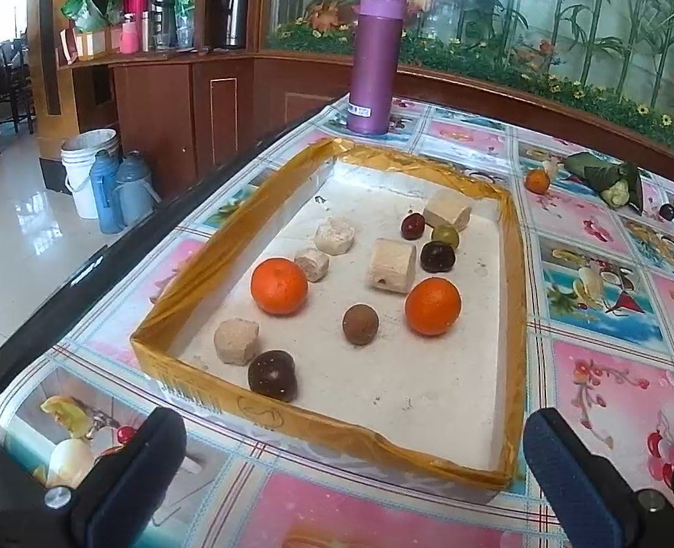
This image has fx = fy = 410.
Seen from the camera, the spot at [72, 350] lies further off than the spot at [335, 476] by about 41 mm.
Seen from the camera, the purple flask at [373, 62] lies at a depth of 500 mm.
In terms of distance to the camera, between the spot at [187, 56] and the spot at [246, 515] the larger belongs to the spot at [187, 56].
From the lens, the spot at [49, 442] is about 156 mm away.
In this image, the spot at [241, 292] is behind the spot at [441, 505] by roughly 103 mm.
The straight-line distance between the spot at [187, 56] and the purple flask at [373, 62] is 1133 mm.
